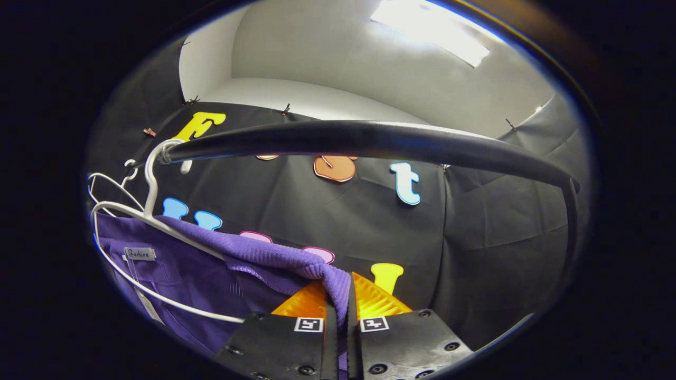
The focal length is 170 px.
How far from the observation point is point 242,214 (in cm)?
50.7

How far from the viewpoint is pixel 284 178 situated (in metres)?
0.617

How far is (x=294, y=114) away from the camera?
0.803 metres

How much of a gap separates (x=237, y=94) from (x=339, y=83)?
1.188 meters

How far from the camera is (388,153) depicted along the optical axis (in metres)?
0.060

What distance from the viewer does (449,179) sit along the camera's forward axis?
97.2 centimetres

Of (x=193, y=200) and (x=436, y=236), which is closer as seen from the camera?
(x=193, y=200)

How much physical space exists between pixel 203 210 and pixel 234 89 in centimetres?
181.6

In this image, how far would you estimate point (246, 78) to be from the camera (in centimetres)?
145.4

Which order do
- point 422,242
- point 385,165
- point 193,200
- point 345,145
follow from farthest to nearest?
point 385,165 > point 422,242 > point 193,200 > point 345,145

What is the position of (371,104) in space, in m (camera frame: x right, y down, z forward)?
(0.385, -1.202, 1.710)

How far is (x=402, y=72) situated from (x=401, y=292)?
7.000 feet

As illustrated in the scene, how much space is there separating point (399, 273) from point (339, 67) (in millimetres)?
2125

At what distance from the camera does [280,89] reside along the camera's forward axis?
1.464 meters

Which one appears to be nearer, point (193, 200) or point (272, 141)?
point (272, 141)

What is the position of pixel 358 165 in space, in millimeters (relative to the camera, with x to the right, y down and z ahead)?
(91, -147, 754)

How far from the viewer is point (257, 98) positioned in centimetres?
131.9

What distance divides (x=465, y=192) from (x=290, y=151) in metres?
1.073

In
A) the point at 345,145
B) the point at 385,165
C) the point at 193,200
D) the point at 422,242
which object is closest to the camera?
the point at 345,145

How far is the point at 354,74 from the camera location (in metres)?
1.440

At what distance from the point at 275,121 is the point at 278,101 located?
92.1cm

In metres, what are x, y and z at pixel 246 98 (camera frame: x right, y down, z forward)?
(-0.947, -1.110, 1.286)

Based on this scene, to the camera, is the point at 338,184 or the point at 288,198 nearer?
the point at 288,198
